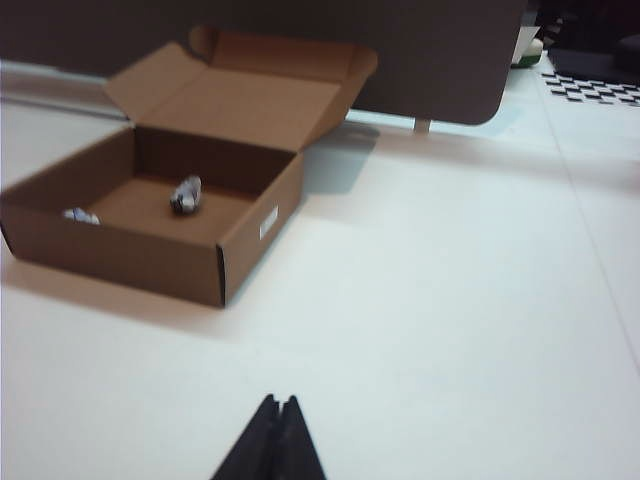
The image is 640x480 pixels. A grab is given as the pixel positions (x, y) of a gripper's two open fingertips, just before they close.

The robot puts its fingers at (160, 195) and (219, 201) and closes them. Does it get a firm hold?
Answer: Yes

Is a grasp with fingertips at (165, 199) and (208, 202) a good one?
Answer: Yes

